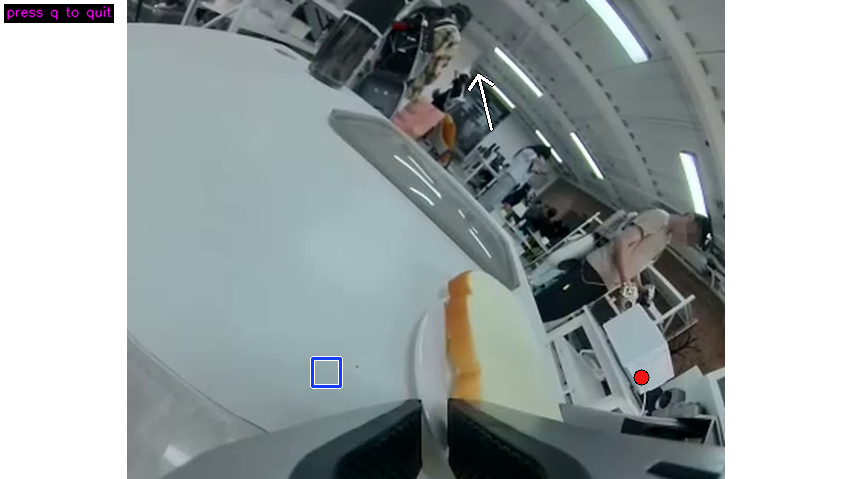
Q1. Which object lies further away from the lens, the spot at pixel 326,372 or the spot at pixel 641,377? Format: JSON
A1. {"answer": "spot at pixel 641,377"}

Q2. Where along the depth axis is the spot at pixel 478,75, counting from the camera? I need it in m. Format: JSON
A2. {"answer_m": 5.150}

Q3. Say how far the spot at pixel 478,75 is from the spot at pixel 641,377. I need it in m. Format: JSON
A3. {"answer_m": 6.437}

